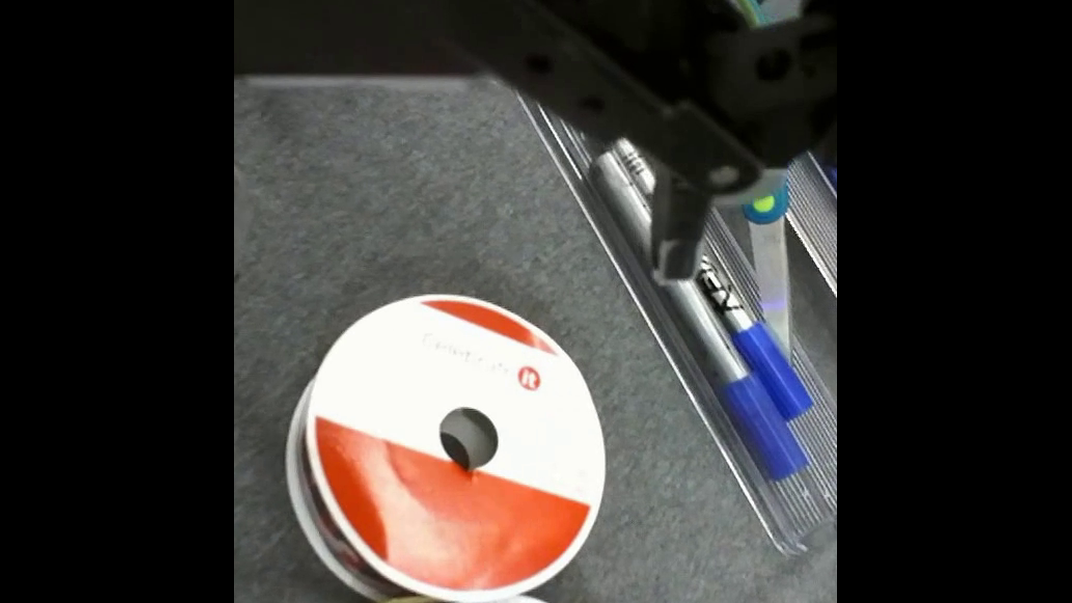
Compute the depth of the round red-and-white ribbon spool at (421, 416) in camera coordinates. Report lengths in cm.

23.5

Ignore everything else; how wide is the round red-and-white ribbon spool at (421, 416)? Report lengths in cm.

10.4

